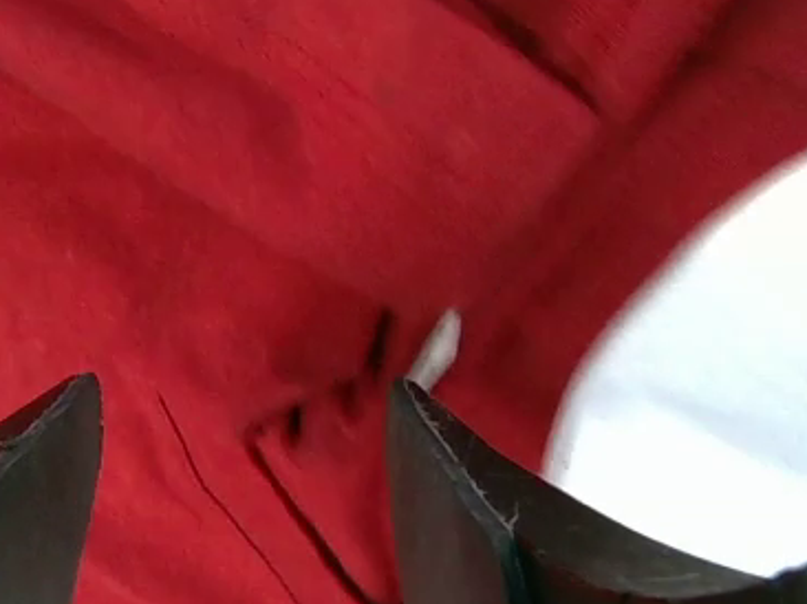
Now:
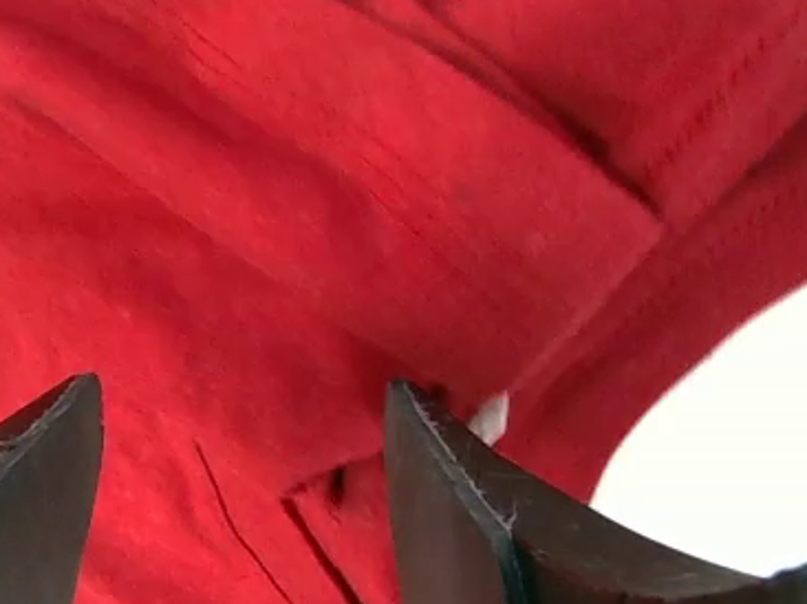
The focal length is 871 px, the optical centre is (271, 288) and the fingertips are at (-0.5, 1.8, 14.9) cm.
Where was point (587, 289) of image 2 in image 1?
[523, 188]
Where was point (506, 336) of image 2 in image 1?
[442, 244]
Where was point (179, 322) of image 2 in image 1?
[124, 261]
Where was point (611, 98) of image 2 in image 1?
out of view
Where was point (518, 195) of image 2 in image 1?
[443, 94]
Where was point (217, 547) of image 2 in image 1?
[187, 502]
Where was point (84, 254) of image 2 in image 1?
[25, 196]
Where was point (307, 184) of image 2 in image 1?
[228, 97]
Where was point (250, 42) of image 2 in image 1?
out of view
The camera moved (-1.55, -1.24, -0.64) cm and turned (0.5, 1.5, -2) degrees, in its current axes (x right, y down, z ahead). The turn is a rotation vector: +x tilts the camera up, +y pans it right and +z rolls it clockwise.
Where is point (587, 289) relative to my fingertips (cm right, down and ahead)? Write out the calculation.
Same point in image 1: (523, 188)
Lens distortion: small
Without the rotation = (523, 188) rotated by (-0.5, -1.5, 2) degrees = (501, 205)
Parallax in x = 501 − 587 = -86 px
Pixels from centre = 501 − 271 = 230 px
Depth = (focal length × move right − pixels from centre × move ahead) ÷ parallax = (871 × (-1.55) − 230 × (-0.64)) ÷ (-86) = (-1350.05 − (-147.2)) ÷ (-86) = -1202.85 ÷ (-86) = 14.0 cm
Right of the camera = (x − centre x) × depth ÷ focal length = (587 − 271) × 14.0 ÷ 871 = 5.1 cm
Down from the camera = (y − centre y) × depth ÷ focal length = (289 − 288) × 14.0 ÷ 871 = 0.0 cm
Offset = (right, down, depth) − fingertips = (5.1, 0.0, 14.0) − (-0.5, 1.8, 14.9) = (5.6, -1.8, -0.9) cm
Would closing now pinch that exact spot? no
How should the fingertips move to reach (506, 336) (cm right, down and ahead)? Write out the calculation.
Same point in image 1: (442, 244)
Lens distortion: small
Without the rotation = (442, 244) rotated by (-0.5, -1.5, 2) degrees = (420, 257)
Parallax in x = 420 − 506 = -86 px
Pixels from centre = 420 − 271 = 149 px
Depth = (focal length × move right − pixels from centre × move ahead) ÷ parallax = (871 × (-1.55) − 149 × (-0.64)) ÷ (-86) = (-1350.05 − (-95.36)) ÷ (-86) = -1254.69 ÷ (-86) = 14.6 cm
Right of the camera = (x − centre x) × depth ÷ focal length = (506 − 271) × 14.6 ÷ 871 = 3.9 cm
Down from the camera = (y − centre y) × depth ÷ focal length = (336 − 288) × 14.6 ÷ 871 = 0.8 cm
Offset = (right, down, depth) − fingertips = (3.9, 0.8, 14.6) − (-0.5, 1.8, 14.9) = (4.4, -1.0, -0.3) cm
Would closing now pinch that exact spot? maybe
